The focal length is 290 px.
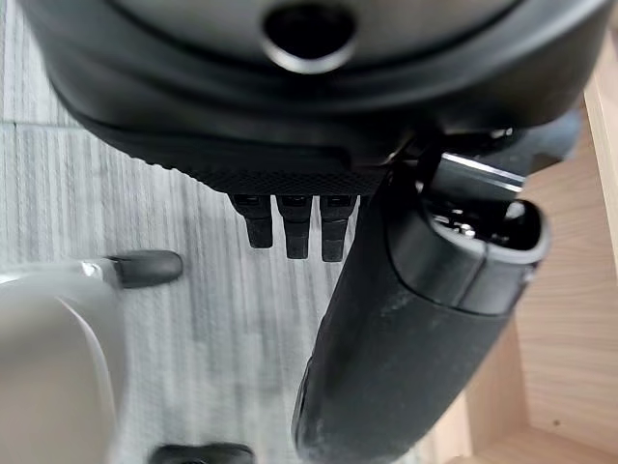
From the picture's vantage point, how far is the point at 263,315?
24.09 inches

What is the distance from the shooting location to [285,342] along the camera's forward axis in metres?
0.625

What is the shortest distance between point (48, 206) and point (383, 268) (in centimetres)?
65.2

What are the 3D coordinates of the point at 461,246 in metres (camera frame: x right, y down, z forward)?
(0.025, 0.001, 0.053)

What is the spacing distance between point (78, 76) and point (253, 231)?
0.124 m

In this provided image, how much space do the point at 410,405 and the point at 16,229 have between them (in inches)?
26.26

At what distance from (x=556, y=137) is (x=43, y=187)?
688 millimetres

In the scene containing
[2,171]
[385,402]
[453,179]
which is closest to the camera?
[453,179]

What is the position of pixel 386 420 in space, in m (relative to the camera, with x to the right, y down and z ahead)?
(0.017, 0.047, 0.079)

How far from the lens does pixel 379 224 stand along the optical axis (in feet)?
0.209

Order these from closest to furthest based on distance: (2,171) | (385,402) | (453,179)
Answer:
(453,179)
(385,402)
(2,171)

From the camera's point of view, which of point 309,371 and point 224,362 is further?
point 224,362

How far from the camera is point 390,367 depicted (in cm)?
7.0

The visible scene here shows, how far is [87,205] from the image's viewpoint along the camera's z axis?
517 mm

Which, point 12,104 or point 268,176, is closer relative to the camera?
point 268,176

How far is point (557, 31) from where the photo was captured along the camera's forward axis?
0.133 feet

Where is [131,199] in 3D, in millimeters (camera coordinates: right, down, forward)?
(-354, -79, 542)

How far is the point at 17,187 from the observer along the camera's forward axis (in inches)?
19.05

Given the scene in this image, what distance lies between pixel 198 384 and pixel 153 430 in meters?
0.101

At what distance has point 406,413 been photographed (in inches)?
3.00

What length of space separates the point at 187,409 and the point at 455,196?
64.7cm

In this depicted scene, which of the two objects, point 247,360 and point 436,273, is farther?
point 247,360

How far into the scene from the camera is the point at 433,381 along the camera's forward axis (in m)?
0.070
